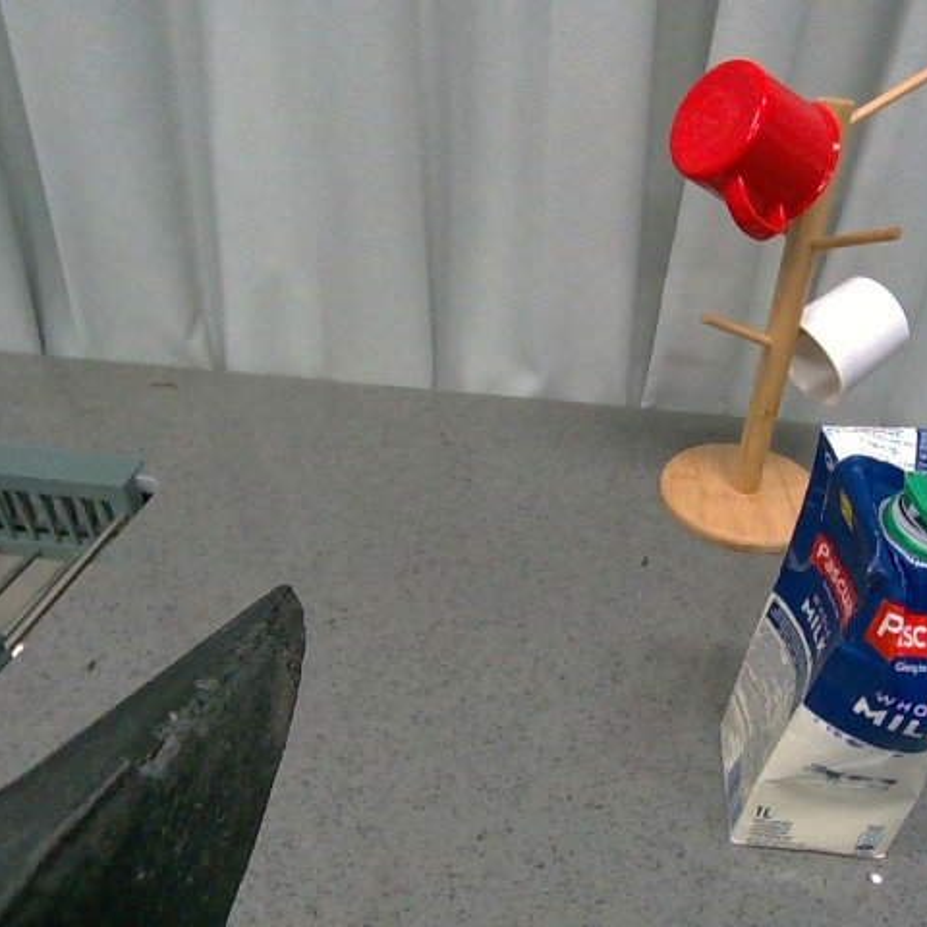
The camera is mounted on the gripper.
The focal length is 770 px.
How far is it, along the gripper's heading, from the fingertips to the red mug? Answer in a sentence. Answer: I'd say 35.5 cm.
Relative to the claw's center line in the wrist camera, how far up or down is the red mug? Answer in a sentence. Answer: It's 1.9 cm up.
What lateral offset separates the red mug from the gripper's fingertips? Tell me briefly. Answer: 9.6 cm to the right, approximately.
